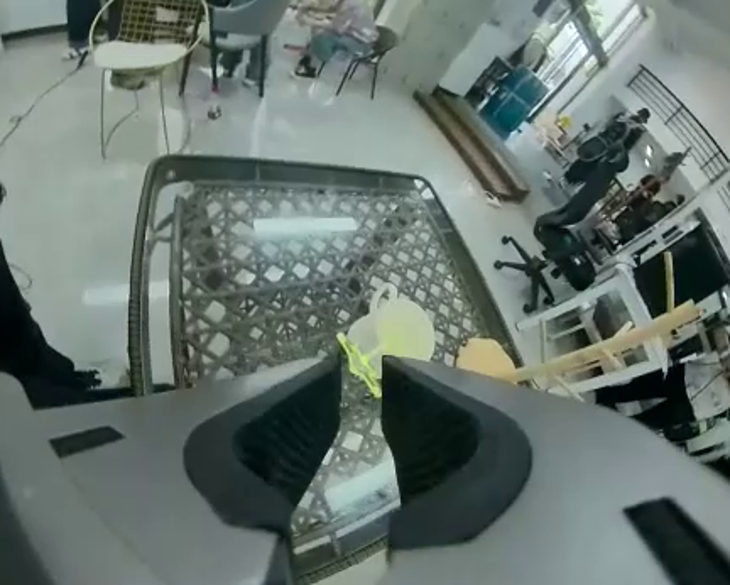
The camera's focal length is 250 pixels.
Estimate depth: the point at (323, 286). 39.3 centimeters
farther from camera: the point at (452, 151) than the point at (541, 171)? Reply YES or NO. NO
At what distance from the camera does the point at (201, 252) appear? 31.5 centimeters
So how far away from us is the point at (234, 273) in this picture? 32.9 centimeters
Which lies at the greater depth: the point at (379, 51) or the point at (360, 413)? The point at (379, 51)
